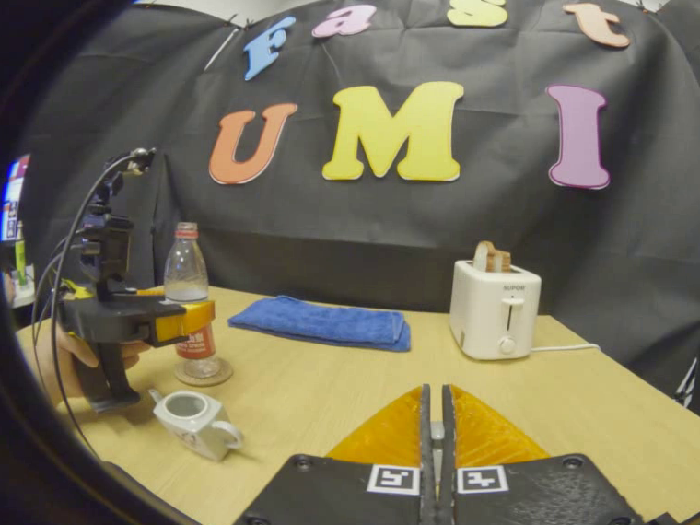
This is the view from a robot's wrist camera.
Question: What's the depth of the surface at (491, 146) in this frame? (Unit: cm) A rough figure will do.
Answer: Seen from the camera, the surface at (491, 146) lies at a depth of 59 cm.

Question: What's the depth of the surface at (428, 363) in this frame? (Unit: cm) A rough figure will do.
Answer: Seen from the camera, the surface at (428, 363) lies at a depth of 44 cm.

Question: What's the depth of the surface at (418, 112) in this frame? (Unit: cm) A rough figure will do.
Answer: Seen from the camera, the surface at (418, 112) lies at a depth of 67 cm.

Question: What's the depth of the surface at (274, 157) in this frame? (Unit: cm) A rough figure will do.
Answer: Seen from the camera, the surface at (274, 157) lies at a depth of 84 cm.

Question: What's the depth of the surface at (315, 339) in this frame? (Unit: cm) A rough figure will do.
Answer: Seen from the camera, the surface at (315, 339) lies at a depth of 54 cm.

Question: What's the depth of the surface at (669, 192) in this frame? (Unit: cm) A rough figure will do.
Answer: Seen from the camera, the surface at (669, 192) lies at a depth of 36 cm.

